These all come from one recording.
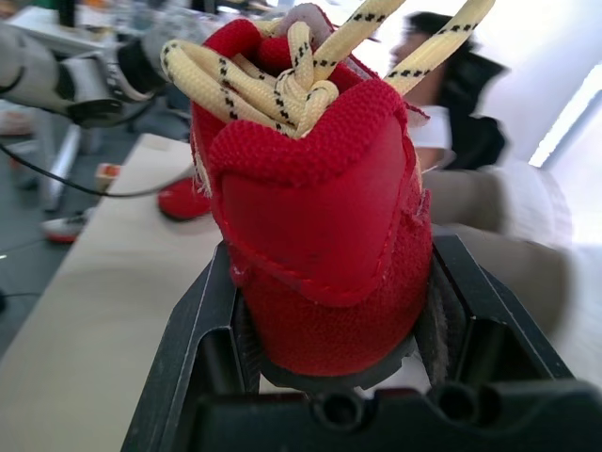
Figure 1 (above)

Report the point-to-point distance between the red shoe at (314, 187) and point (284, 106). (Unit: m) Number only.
0.018
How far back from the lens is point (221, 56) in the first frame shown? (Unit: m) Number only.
0.069
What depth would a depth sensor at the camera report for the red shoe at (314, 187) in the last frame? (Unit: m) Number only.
0.055
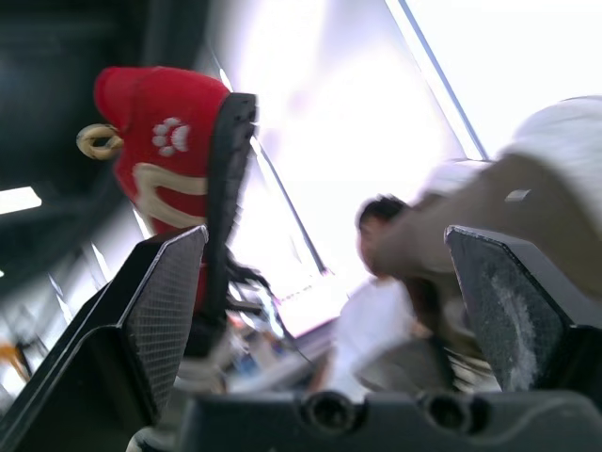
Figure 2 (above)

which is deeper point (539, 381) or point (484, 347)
point (484, 347)
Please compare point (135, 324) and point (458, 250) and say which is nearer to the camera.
point (135, 324)
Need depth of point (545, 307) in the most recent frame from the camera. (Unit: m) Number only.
0.063
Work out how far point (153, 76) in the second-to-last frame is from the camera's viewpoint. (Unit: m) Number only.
0.389
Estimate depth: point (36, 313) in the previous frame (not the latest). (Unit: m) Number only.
0.388
